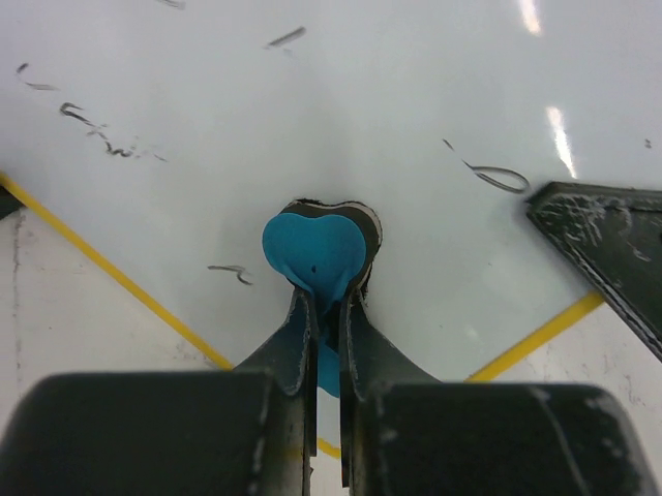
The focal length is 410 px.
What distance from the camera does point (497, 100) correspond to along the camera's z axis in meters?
0.127

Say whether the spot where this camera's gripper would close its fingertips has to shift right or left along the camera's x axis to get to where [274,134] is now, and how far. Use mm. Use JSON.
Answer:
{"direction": "left", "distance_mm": 21}

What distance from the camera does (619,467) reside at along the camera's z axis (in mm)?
31

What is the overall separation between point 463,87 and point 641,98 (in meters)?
0.050

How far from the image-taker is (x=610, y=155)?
121 millimetres

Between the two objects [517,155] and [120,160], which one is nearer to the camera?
[517,155]

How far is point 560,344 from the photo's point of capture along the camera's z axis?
33.3 cm

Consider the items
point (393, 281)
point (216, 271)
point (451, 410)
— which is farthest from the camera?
point (216, 271)

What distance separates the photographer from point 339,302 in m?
0.132

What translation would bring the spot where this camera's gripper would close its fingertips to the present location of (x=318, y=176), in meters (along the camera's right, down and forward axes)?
(-0.005, -0.046, 0.000)

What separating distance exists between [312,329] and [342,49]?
3.61 inches

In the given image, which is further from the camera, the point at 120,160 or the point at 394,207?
the point at 120,160

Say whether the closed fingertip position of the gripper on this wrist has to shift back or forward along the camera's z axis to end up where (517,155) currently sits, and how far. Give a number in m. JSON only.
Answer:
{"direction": "back", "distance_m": 0.019}

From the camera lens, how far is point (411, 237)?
14.3 centimetres

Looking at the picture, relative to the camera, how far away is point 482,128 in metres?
0.130

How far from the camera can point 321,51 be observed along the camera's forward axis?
136mm

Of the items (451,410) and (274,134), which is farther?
(274,134)

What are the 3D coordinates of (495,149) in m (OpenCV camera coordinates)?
(0.052, -0.033, 0.131)

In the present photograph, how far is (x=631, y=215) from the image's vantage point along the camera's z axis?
0.119 m

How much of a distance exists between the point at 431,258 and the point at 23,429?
12.6 centimetres

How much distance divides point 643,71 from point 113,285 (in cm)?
23.4

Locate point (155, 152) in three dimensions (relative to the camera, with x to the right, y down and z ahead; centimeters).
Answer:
(-7.4, -4.0, 16.4)

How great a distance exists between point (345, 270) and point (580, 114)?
86mm

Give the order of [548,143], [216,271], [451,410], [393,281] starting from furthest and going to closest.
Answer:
[216,271], [393,281], [548,143], [451,410]

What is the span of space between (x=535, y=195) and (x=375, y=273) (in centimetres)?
6.0

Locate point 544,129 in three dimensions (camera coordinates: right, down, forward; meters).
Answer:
(0.065, -0.038, 0.126)

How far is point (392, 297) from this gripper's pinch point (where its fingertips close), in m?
0.022
